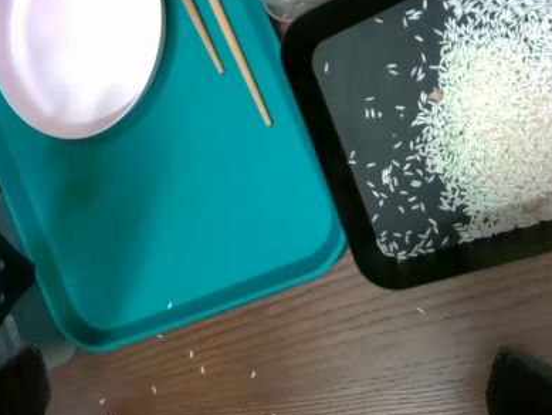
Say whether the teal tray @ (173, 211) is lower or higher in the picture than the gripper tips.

higher

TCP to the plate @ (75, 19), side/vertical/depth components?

16.6 cm left, then 4.9 cm up, then 35.1 cm forward

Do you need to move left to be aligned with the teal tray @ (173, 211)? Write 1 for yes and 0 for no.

1

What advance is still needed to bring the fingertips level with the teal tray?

27.7 cm

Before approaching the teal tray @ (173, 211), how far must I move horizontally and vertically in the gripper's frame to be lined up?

7.9 cm left, then 9.9 cm down

